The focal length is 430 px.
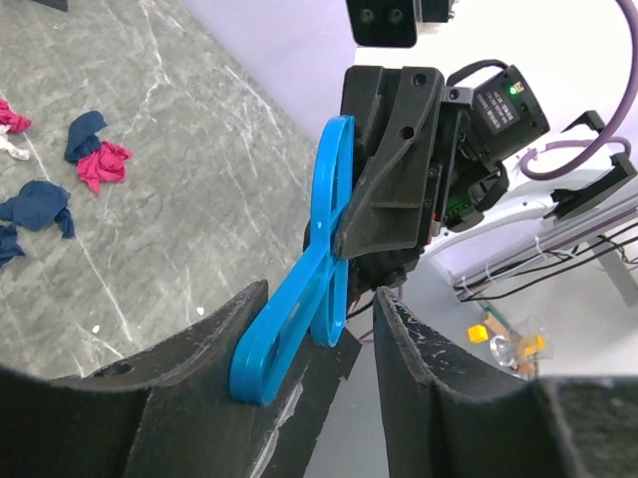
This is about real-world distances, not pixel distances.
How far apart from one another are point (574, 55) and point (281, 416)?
0.63 metres

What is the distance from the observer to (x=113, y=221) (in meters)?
0.46

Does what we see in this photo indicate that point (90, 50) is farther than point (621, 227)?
No

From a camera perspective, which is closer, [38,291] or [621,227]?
[38,291]

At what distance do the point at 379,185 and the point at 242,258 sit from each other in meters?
0.36

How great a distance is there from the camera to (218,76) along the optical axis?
704 mm

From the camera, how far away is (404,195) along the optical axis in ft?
0.79

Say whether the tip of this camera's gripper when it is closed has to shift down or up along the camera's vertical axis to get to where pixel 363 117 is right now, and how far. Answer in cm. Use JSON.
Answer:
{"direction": "up", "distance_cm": 8.6}

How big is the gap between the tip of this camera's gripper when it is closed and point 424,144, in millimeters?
128

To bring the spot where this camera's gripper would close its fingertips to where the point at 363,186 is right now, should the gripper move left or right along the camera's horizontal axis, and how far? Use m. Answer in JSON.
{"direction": "right", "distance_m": 0.021}

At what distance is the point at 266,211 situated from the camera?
0.62 meters

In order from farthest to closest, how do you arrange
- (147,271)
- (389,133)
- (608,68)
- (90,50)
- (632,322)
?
(632,322) > (608,68) > (90,50) > (147,271) > (389,133)

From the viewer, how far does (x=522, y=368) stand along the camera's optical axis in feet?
2.85

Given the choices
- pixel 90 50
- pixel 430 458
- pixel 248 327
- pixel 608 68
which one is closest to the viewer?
pixel 430 458

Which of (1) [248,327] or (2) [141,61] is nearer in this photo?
(1) [248,327]

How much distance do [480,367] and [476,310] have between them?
0.86m

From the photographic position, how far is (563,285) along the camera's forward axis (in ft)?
2.88

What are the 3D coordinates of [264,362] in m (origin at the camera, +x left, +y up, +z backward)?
(0.013, -0.030, -0.105)

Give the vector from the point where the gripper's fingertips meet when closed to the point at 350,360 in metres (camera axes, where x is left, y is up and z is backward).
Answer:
(-0.042, -0.145, -0.424)

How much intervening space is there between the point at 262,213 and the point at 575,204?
406 millimetres

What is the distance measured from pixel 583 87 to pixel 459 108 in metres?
0.51

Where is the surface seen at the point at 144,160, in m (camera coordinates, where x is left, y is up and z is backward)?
(0.208, 0.094, -0.523)

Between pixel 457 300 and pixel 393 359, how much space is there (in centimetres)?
80.9

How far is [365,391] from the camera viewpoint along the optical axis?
564 millimetres

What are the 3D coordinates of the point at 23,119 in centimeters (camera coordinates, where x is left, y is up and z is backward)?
(28.9, 11.8, -43.2)

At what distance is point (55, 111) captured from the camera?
1.571ft

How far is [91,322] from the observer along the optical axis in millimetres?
395
